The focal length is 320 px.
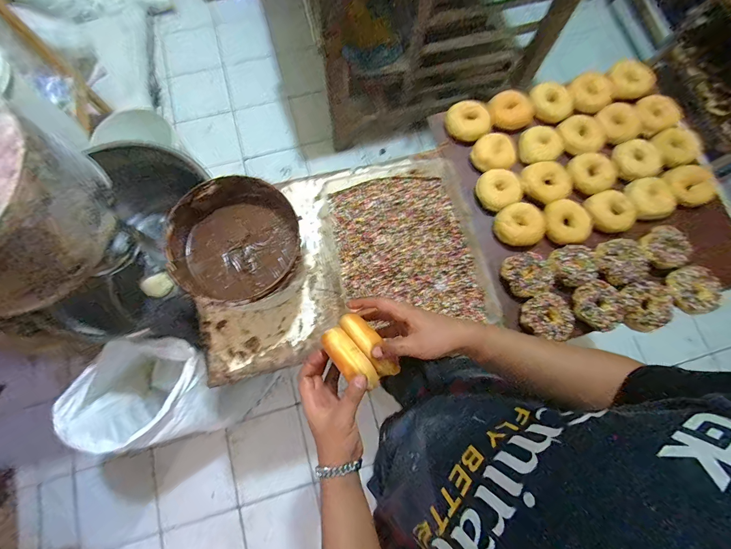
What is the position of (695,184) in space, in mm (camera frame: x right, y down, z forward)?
(752, -206, 736)

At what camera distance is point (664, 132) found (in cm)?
75.6

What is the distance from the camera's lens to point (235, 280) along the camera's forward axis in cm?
55.6

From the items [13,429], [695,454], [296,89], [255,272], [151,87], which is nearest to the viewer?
[695,454]

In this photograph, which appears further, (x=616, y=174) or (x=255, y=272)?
(x=616, y=174)

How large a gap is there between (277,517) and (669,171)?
68.06 inches

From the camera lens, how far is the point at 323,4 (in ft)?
3.96

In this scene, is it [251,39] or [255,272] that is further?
[251,39]

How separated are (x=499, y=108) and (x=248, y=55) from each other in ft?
6.23

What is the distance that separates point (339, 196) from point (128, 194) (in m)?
0.83

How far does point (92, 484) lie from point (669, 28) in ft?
11.89

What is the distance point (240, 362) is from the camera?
63.4 centimetres

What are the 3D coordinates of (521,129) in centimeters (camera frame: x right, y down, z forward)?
(38.8, -36.0, 80.5)

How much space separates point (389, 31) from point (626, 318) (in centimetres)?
130.6

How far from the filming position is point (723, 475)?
0.17m

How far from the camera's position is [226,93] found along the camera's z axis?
1895 millimetres

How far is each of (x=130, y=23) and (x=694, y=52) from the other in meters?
2.89

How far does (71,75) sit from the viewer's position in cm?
139.5

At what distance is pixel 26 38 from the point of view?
123.1 centimetres

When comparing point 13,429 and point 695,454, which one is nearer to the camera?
point 695,454

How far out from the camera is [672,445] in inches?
7.80

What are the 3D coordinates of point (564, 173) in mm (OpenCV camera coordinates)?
(451, -228, 730)

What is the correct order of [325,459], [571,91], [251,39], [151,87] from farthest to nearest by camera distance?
[251,39] → [151,87] → [571,91] → [325,459]
